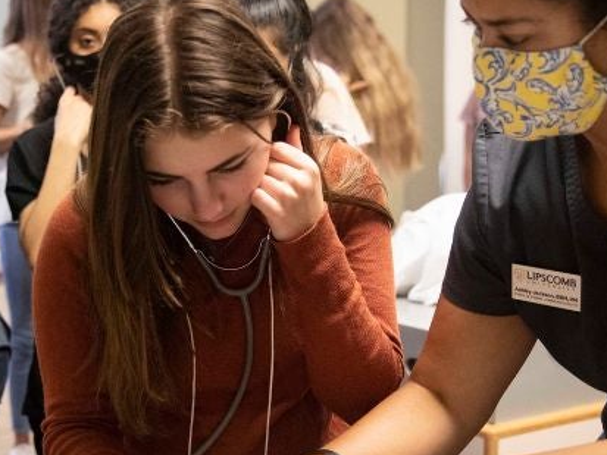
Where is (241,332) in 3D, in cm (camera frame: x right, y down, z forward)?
(-7, 12, 128)

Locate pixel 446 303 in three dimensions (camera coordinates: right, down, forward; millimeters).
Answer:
(155, 82, 1204)

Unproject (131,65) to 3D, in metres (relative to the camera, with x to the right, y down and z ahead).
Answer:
(-0.17, -0.16, 1.14)

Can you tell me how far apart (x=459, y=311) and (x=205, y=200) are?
0.97 ft

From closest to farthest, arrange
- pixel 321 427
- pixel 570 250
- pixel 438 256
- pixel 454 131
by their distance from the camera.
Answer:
pixel 570 250 → pixel 321 427 → pixel 438 256 → pixel 454 131

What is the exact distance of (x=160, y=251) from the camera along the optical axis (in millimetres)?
1225

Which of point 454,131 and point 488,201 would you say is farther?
point 454,131

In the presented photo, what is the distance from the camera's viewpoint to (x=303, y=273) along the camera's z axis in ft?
3.96

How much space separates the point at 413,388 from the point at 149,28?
471 mm

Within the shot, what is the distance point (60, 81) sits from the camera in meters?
2.41

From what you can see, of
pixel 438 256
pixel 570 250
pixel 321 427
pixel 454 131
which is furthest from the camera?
pixel 454 131

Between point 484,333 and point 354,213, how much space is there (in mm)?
257

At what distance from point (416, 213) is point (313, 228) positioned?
189cm

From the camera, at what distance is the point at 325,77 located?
2752mm

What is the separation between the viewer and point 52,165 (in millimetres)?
2140

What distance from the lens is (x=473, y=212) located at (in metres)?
1.17

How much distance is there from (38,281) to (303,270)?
0.30m

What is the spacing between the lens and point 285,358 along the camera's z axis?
4.28ft

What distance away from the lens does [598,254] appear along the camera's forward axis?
108 centimetres

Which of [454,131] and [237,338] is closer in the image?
[237,338]

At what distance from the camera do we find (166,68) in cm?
113

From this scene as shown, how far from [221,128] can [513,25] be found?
32cm
